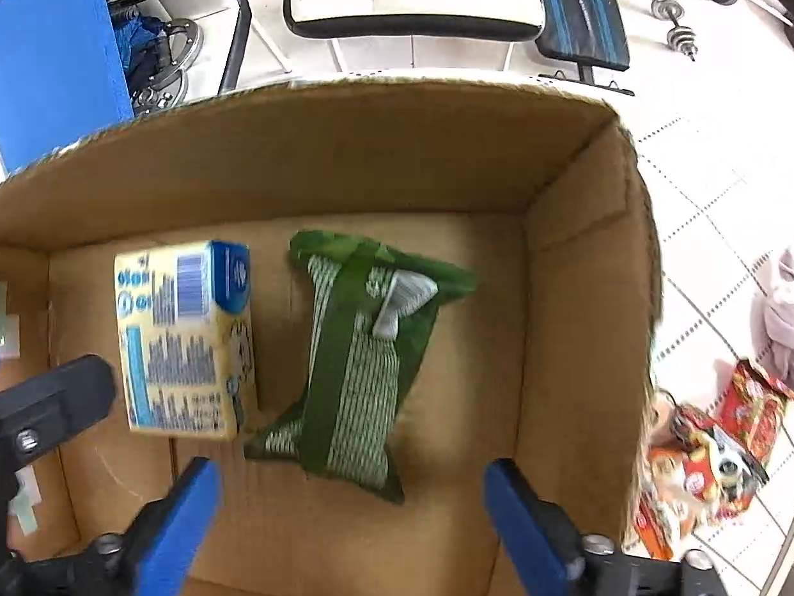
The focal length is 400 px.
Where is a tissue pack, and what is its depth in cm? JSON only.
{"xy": [180, 339], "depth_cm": 16.6}
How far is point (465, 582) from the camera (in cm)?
20.4
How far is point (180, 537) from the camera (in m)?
0.083
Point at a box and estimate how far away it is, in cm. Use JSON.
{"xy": [583, 280], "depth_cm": 11.0}
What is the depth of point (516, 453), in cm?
18.4
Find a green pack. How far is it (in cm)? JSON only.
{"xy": [360, 363], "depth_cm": 15.0}
